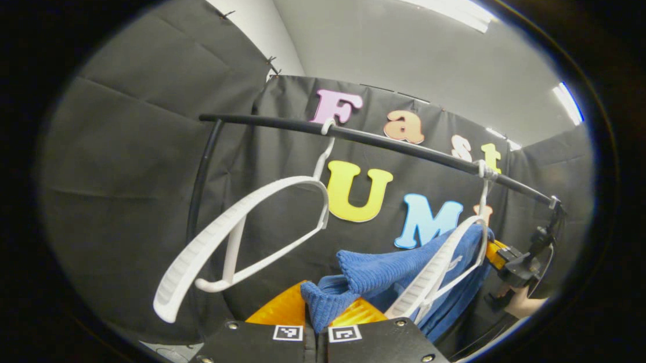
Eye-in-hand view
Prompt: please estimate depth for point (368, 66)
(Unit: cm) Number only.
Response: 212.2

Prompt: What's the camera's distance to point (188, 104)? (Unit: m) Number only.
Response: 0.598

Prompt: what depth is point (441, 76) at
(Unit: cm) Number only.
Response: 176.9

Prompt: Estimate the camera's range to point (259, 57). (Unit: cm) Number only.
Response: 96.2

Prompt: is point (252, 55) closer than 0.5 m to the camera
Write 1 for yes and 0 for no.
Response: 0

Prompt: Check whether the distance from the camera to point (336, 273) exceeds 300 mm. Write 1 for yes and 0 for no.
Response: 1

